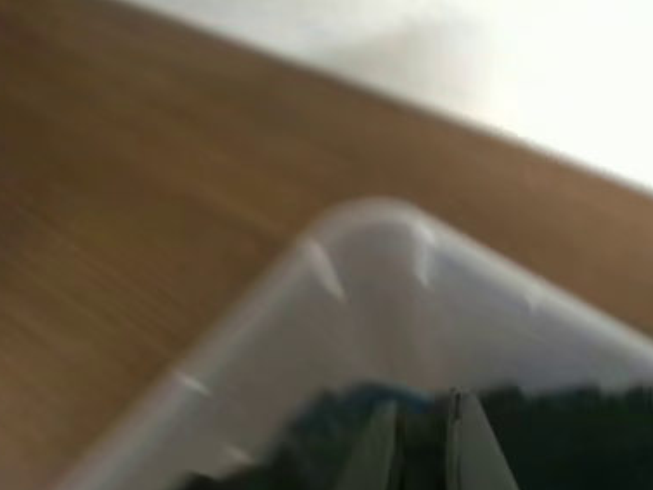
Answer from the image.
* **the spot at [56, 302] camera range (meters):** 0.39
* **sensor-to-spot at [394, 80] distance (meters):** 0.43
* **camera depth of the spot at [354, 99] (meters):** 0.46
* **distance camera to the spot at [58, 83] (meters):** 0.53
